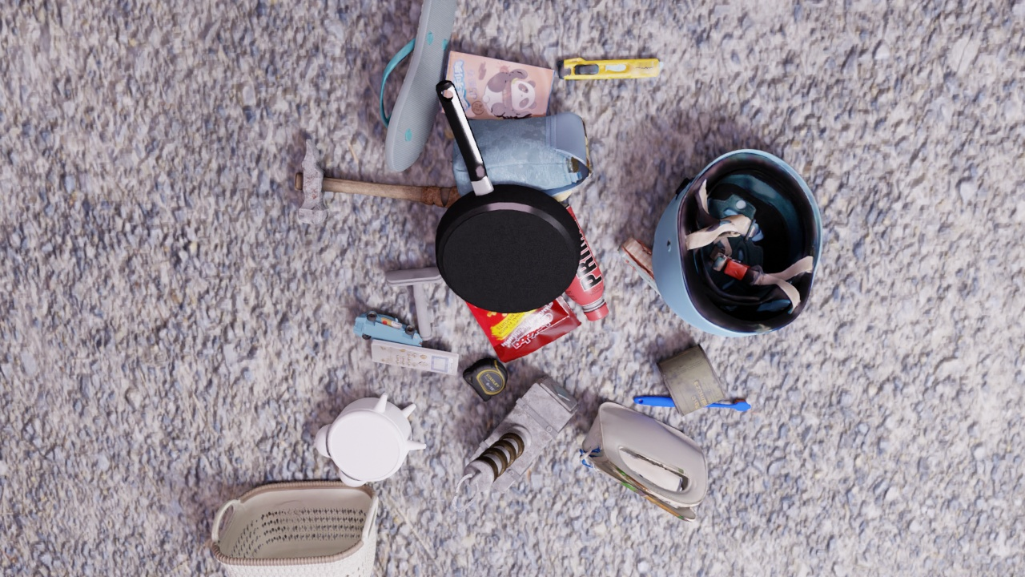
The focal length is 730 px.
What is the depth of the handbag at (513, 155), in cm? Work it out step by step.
Opposite edges: (452, 165), (588, 154)
True size across the line of sight ≈ 18.9 cm
Apparent size = √((588 - 452)² + (165 - 154)²) = 136 px
Depth = focal length × true size / apparent size = 730 × 18.9 / 136 = 101.4 cm
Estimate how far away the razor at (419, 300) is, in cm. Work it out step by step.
Opposite edges: (387, 271), (431, 339)
True size across the line of sight ≈ 12.4 cm
Apparent size = √((431 - 387)² + (339 - 271)²) = 81 px
Depth = focal length × true size / apparent size = 730 × 12.4 / 81 = 111.8 cm
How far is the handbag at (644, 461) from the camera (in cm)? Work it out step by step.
Opposite edges: (592, 423), (706, 491)
True size across the line of sight ≈ 19.8 cm
Apparent size = √((706 - 592)² + (491 - 423)²) = 133 px
Depth = focal length × true size / apparent size = 730 × 19.8 / 133 = 108.7 cm
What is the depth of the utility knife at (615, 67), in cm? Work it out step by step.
Opposite edges: (560, 69), (660, 68)
True size across the line of sight ≈ 14.3 cm
Apparent size = √((660 - 560)² + (69 - 68)²) = 100 px
Depth = focal length × true size / apparent size = 730 × 14.3 / 100 = 104.4 cm
